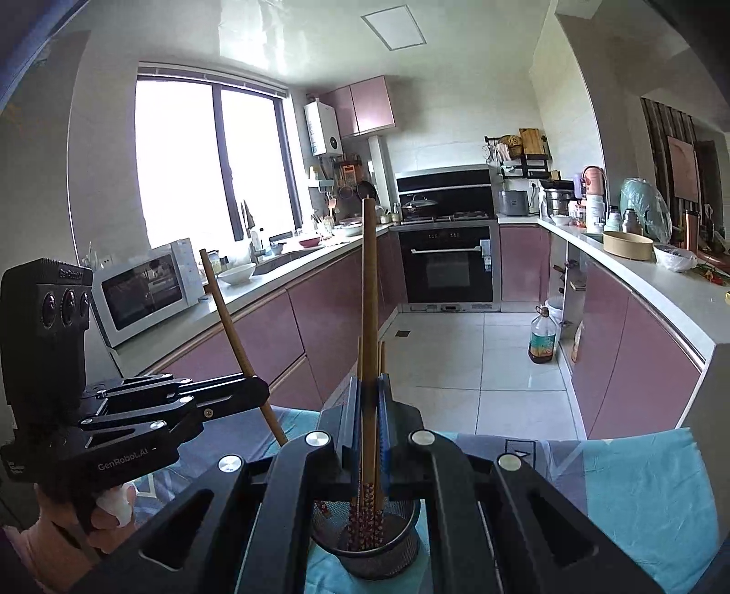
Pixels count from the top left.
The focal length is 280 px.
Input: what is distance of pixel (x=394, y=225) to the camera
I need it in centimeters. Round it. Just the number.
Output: 233
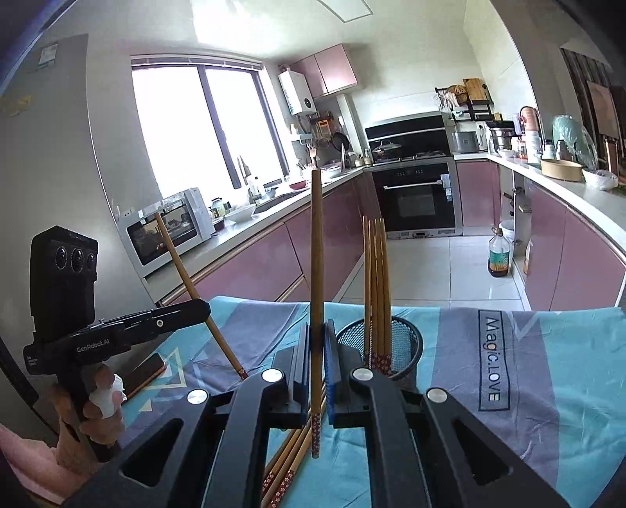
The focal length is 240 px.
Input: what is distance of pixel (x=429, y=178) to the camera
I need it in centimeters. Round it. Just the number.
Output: 198
